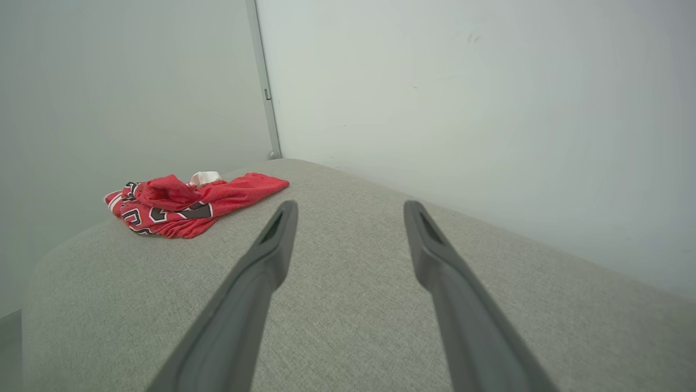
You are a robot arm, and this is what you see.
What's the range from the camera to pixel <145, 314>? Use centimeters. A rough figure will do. 27 centimeters
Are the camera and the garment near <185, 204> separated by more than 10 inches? yep
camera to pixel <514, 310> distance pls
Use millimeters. 255 millimeters
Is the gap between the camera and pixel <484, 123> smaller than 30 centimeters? nope
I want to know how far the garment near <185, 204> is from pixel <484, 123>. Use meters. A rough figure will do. 0.53 meters
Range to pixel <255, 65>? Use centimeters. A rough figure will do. 87 centimeters
